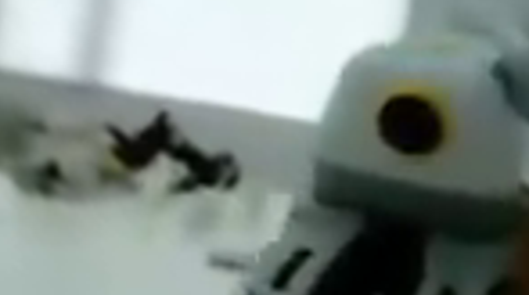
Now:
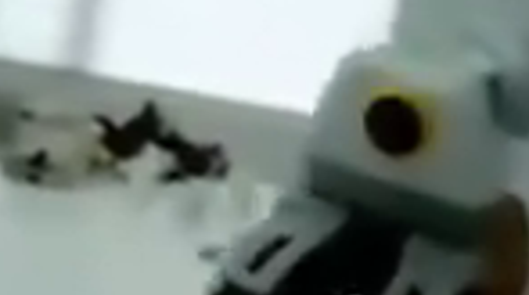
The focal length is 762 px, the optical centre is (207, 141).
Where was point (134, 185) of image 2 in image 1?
[146, 194]
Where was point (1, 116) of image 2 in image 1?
[14, 128]
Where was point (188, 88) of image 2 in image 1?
[200, 99]
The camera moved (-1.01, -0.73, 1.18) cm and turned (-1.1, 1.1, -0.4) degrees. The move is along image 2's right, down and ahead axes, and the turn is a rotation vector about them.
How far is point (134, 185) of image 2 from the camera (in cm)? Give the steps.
Match in image 1: (146, 194)
Lens distortion: small
Without the rotation = (146, 194) rotated by (1.1, -1.1, 0.4) degrees = (131, 179)
Disparity in y = 179 - 185 = -6 px, too small to triangulate
Depth ≈ 180.2 cm
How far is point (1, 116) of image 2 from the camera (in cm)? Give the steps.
Match in image 1: (14, 128)
Lens distortion: small
Without the rotation = (14, 128) rotated by (1.1, -1.1, 0.4) degrees = (-2, 112)
Disparity in y = 112 - 116 = -4 px, too small to triangulate
Depth ≈ 239.9 cm
